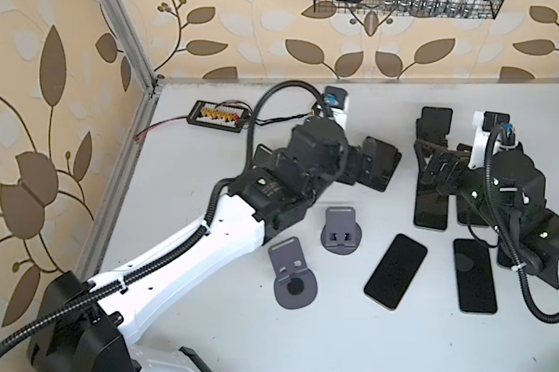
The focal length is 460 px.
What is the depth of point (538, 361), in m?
0.801
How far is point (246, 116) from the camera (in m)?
1.148
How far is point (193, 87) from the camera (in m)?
1.231
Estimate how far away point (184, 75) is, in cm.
126.9
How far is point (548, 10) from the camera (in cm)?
109.6
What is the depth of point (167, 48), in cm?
119.8
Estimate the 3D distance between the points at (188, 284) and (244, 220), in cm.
8.6
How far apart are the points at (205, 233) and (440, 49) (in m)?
0.865
